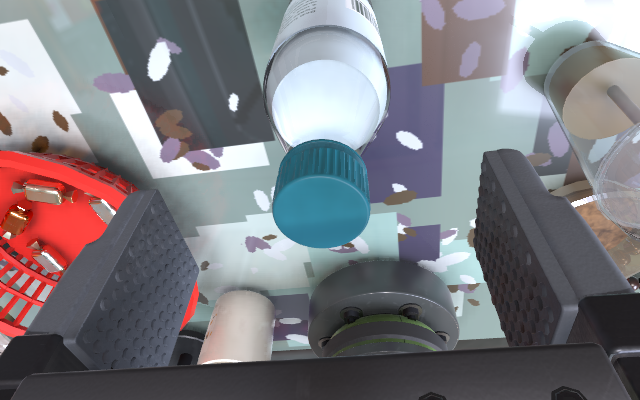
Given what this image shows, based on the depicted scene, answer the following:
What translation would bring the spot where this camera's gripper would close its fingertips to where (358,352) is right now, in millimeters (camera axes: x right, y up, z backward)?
(37, -146, -279)

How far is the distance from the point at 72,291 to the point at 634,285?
0.550m

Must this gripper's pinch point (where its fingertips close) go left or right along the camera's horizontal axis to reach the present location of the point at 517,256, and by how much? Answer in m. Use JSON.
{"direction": "right", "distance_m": 0.044}

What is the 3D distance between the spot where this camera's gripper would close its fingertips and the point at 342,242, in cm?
1.4

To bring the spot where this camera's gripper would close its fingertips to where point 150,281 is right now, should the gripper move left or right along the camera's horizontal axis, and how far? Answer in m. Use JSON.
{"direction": "left", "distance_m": 0.048}

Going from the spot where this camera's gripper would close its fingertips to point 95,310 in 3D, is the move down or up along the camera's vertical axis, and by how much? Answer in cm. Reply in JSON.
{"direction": "down", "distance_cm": 1.9}

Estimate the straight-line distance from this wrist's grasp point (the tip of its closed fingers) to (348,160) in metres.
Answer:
0.020

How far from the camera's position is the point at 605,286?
0.074m

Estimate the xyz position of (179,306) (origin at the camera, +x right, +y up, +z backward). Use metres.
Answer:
(-0.044, -0.034, -0.131)

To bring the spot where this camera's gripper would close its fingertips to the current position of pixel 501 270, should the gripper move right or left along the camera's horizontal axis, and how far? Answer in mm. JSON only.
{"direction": "right", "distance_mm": 46}

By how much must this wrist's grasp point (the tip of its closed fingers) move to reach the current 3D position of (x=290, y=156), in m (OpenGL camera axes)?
(-0.011, 0.021, -0.011)

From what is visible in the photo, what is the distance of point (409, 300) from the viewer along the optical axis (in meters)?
0.440

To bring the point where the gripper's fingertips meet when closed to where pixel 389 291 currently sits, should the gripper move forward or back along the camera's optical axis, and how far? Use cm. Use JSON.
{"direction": "forward", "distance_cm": 30.3}

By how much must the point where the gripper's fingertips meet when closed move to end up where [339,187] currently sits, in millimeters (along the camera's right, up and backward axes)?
(5, 10, 6)

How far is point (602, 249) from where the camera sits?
0.267 feet

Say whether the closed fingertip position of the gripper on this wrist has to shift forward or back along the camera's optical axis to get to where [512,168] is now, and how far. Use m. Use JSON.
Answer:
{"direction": "back", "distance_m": 0.027}

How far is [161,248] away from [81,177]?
247 mm

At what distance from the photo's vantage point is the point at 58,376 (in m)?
0.071

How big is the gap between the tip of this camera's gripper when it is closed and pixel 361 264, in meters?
0.347

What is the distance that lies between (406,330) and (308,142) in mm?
332
